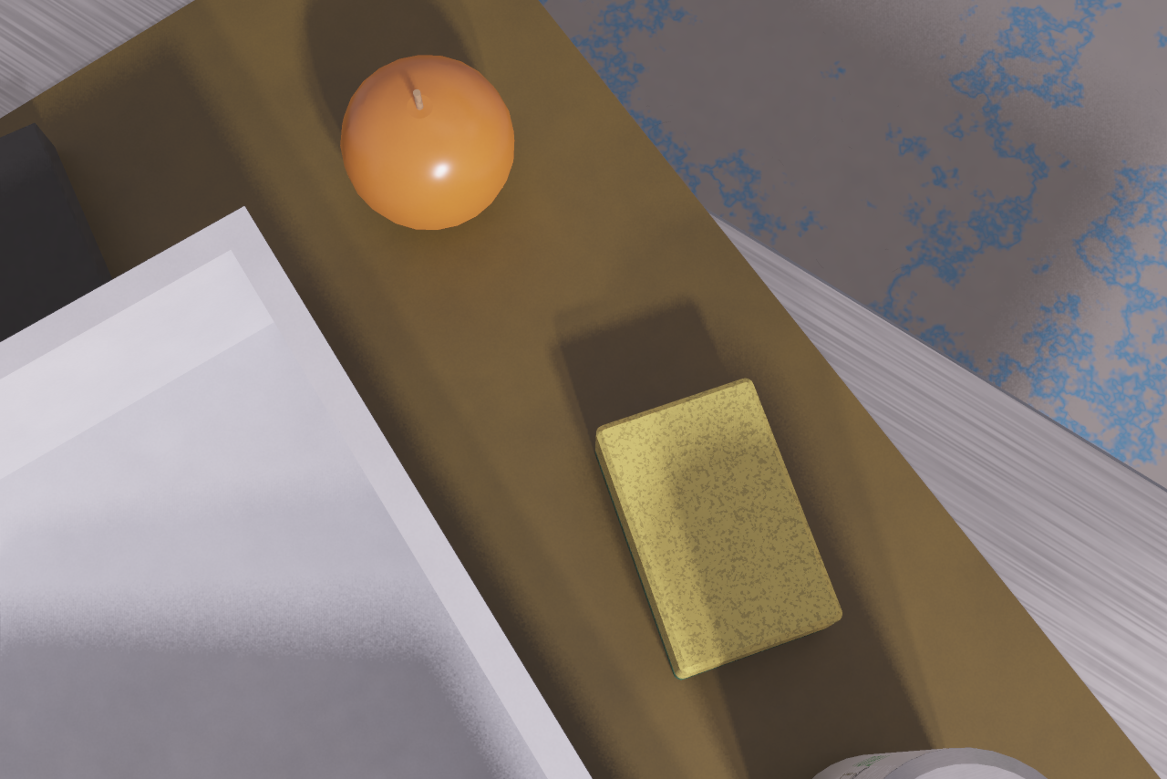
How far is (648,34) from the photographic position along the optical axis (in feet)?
4.246

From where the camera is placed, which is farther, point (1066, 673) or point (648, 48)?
point (648, 48)

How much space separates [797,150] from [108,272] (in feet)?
2.778

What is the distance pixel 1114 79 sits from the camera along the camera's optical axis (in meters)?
1.285

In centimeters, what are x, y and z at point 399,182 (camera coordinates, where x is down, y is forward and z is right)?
(-7.1, 48.4, -6.3)

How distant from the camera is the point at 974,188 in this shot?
125.6 centimetres

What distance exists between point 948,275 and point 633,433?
0.824 meters

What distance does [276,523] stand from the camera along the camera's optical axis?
0.497 m

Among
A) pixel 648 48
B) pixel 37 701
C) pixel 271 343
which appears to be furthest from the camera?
pixel 648 48

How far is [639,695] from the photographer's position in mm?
485

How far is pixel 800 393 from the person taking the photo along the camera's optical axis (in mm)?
514

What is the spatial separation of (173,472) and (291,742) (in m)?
0.104

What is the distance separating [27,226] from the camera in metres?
0.505

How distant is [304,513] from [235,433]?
3.9cm

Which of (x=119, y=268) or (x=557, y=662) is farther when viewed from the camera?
(x=119, y=268)

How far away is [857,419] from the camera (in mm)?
512

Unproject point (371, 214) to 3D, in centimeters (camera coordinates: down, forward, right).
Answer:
(-6.6, 53.2, -8.0)
